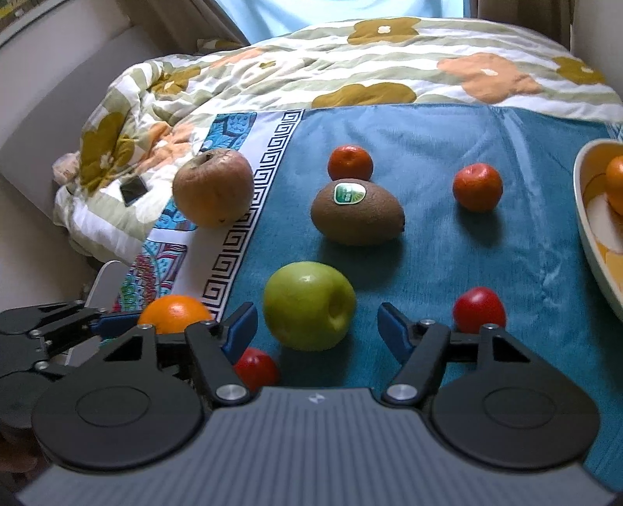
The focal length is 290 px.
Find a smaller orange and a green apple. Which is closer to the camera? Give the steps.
Smaller orange: at (349, 162), depth ≈ 22.1 cm
Green apple: at (310, 301), depth ≈ 13.2 cm
Comparison: 13.2 < 22.1
Closer to the camera: green apple
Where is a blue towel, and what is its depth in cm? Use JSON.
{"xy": [524, 252], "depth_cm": 16.8}
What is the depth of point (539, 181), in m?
0.19
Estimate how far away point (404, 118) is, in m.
0.28
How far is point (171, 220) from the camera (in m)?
0.28
